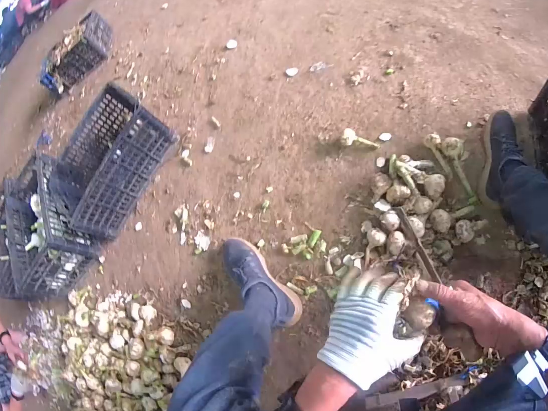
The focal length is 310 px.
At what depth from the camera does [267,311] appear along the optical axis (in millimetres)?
629

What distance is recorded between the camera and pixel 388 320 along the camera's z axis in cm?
30.4

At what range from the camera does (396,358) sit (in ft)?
0.96

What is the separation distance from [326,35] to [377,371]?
1.04m

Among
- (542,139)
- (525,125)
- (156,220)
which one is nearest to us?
(542,139)

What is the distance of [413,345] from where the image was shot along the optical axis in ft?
0.99

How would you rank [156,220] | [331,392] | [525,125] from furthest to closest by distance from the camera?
[156,220], [525,125], [331,392]

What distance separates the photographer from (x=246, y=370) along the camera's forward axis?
44.2 cm

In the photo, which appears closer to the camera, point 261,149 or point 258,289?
point 258,289

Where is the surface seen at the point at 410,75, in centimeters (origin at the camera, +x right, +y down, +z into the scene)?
(40.3, -41.1, 82.1)

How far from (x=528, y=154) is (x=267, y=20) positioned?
105.0 centimetres

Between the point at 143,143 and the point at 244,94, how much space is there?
1.219 ft

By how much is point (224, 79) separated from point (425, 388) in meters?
1.14

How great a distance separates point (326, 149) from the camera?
2.748ft

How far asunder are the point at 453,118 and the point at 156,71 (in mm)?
1186

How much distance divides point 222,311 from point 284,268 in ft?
0.71

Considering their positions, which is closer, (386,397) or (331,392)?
(331,392)

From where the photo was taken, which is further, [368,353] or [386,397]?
[386,397]

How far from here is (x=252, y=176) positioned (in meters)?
0.89

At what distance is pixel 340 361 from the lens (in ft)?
0.97

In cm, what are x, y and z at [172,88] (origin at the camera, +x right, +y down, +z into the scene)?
(-42.4, -46.7, 113.4)

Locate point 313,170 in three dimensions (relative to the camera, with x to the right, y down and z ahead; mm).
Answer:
(107, -95, 833)

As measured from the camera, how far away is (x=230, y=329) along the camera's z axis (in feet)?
1.62
